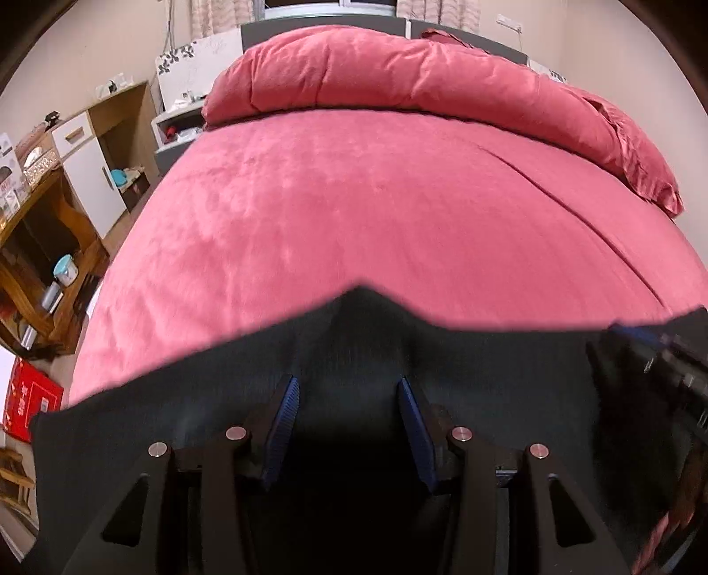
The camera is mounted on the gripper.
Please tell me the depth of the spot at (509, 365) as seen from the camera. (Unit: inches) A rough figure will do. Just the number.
5
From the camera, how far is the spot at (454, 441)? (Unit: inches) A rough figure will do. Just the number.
3
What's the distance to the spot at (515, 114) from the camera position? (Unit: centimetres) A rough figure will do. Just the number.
39
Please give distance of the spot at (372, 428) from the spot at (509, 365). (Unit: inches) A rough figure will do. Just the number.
3
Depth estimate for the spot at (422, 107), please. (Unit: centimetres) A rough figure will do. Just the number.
42
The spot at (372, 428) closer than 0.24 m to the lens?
yep
